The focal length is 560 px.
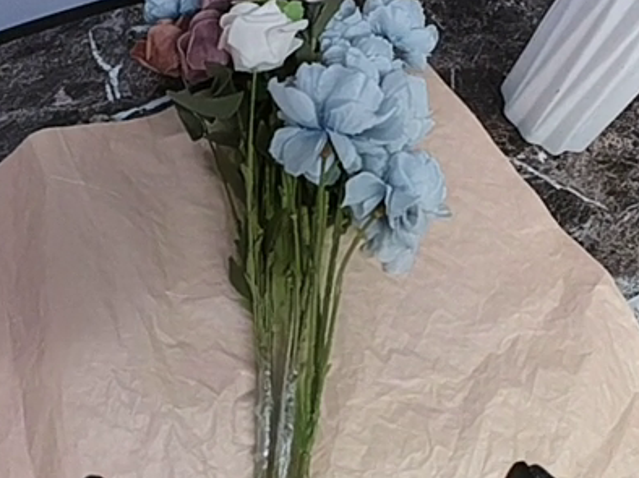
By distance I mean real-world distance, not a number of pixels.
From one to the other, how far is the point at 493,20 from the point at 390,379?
1.015 ft

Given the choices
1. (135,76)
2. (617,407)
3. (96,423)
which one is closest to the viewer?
(96,423)

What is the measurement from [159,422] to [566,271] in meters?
0.263

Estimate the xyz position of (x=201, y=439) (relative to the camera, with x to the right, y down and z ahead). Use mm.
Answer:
(-60, 105, 272)

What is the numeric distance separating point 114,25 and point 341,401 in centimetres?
30.6

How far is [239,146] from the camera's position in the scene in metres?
0.313

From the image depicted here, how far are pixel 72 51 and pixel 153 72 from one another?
0.220ft

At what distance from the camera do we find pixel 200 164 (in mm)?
334

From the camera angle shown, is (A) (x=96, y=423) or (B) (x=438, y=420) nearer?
(A) (x=96, y=423)

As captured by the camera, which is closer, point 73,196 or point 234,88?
point 73,196

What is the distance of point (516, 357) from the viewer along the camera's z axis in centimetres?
31.6

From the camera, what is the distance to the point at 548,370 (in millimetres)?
311

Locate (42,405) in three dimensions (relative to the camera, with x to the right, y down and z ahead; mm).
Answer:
(-143, 88, 257)

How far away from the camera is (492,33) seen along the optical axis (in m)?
0.421

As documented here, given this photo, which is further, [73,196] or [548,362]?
[548,362]

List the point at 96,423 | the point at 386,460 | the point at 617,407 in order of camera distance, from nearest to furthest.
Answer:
the point at 96,423 < the point at 386,460 < the point at 617,407

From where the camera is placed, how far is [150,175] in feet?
1.060

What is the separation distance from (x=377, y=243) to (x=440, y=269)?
45 millimetres

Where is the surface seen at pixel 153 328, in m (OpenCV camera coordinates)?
(-0.088, 0.048, 0.286)

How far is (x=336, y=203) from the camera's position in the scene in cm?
31.3

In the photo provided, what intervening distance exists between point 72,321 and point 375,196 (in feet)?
0.586

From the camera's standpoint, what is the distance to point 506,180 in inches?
14.41

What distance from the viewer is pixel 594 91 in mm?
313
